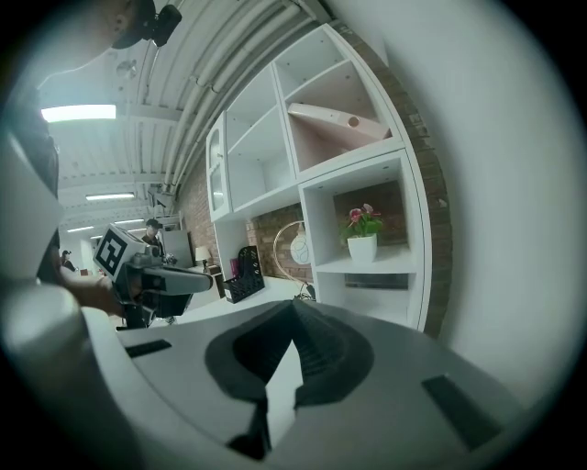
Can you tell how far the spot at pixel x=253, y=234 is from the camera (millimeters)? Roughly is fine. -> Roughly 1075 mm
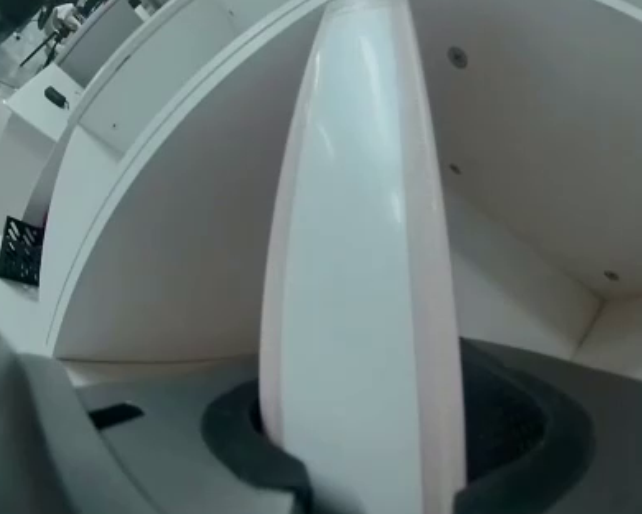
Can you tell how far the spot at pixel x=349, y=55 is from the camera (millimeters)? Roughly is fine. -> Roughly 76 mm
